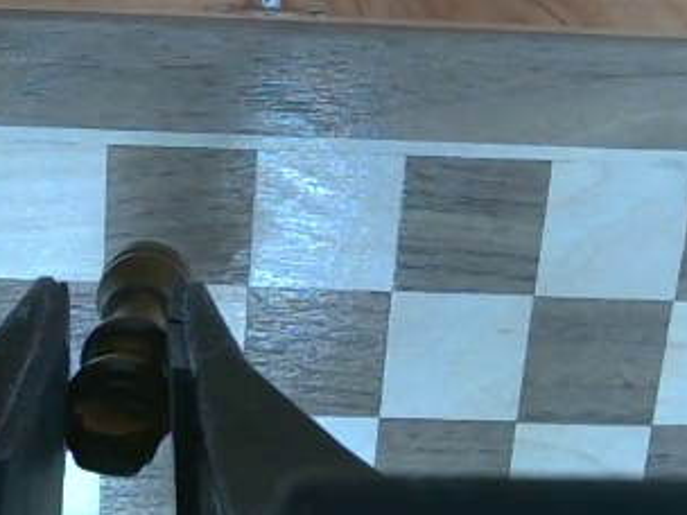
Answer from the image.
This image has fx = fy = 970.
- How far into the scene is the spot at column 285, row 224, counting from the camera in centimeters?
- The camera is 20.5 cm from the spot at column 285, row 224.
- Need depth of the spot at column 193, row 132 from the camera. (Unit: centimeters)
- 19.5 cm, roughly.
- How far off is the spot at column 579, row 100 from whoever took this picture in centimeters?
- Looks like 20.8 cm.
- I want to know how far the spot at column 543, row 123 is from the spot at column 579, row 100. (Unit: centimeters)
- ~0.8 cm
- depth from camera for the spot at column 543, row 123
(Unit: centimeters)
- That's 20.8 cm.
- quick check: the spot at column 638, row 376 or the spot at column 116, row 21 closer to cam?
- The nearer one is the spot at column 116, row 21.
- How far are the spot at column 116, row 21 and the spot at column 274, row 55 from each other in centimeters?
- Just about 3.2 cm.
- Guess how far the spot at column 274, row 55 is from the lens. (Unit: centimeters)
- Looks like 19.3 cm.
